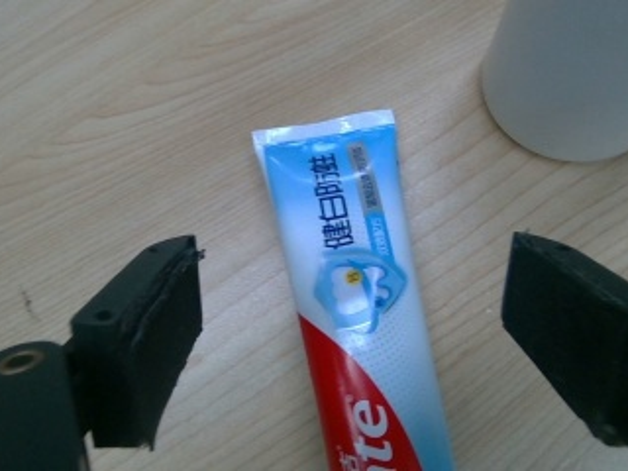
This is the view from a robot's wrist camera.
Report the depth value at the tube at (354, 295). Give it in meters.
0.143 meters
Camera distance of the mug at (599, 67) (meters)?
0.116 meters
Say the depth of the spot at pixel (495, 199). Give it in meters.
0.170 meters
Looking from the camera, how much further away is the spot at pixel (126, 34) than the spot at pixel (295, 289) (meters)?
0.057 meters
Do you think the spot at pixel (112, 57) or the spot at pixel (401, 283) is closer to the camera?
the spot at pixel (401, 283)
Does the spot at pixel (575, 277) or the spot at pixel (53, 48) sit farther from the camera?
the spot at pixel (53, 48)
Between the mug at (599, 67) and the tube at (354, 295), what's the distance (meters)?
0.096 meters
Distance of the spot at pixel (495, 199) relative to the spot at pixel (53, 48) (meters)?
0.222 meters
